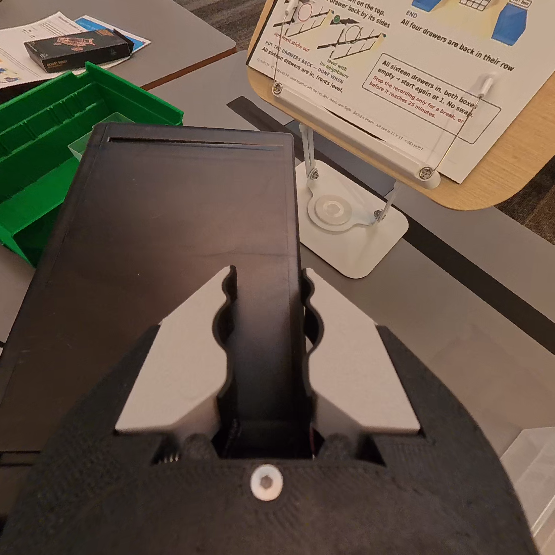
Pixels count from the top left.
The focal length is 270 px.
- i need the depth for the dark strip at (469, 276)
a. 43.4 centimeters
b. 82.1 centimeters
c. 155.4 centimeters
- a. 43.4 centimeters
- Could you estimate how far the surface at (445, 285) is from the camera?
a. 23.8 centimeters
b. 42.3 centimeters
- b. 42.3 centimeters
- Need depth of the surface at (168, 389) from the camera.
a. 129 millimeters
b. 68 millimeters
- b. 68 millimeters
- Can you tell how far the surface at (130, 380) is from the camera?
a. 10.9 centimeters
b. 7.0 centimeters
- b. 7.0 centimeters
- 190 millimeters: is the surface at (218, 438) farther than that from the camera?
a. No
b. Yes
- a. No
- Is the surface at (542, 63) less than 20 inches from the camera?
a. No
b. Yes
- b. Yes
